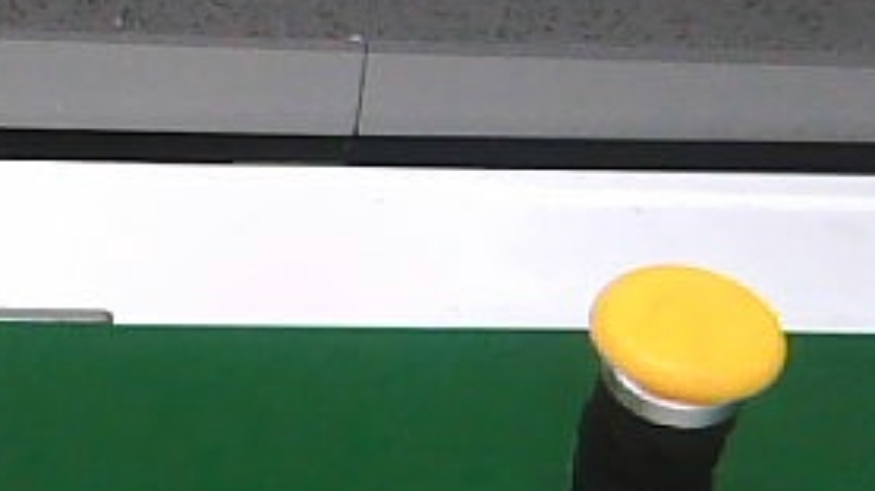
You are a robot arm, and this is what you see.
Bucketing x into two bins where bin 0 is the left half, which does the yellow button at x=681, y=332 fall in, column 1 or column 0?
column 1
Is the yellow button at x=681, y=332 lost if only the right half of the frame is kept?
no
